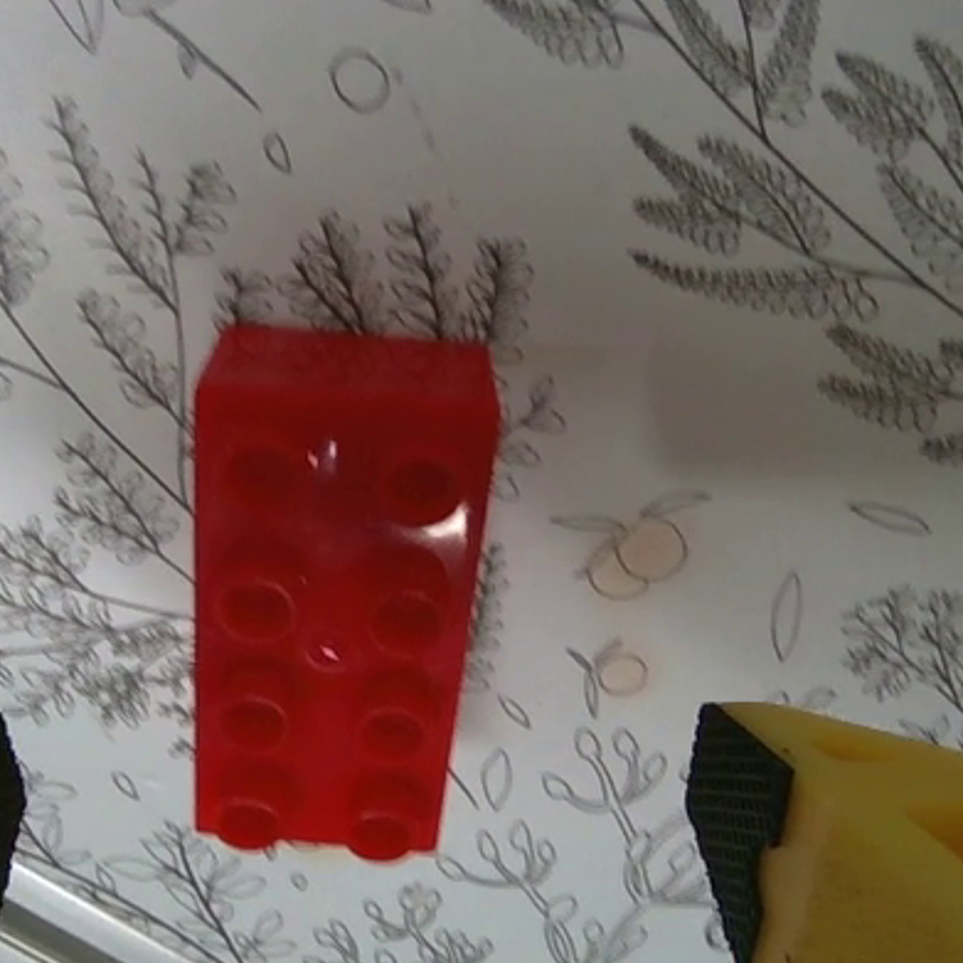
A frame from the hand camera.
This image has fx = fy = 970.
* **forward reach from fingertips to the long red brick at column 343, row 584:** 0.7 in
